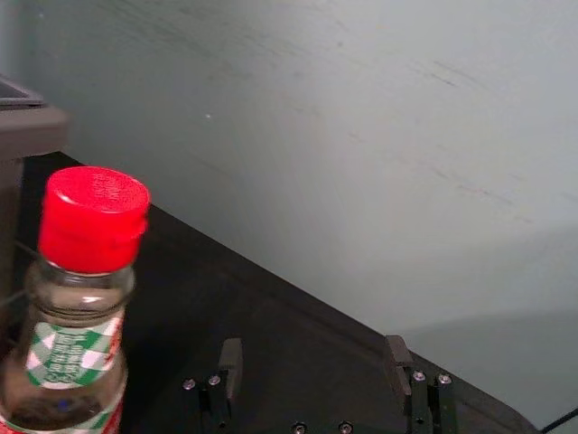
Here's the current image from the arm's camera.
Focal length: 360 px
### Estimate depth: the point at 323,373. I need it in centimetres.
It's 30 cm away.

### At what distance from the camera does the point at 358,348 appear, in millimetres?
347 mm from the camera.

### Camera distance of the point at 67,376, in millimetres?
The depth is 130 mm.

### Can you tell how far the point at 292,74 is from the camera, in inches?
Maybe 24 in.

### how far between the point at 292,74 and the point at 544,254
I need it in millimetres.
Around 517 mm.

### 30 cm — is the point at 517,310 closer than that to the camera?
no

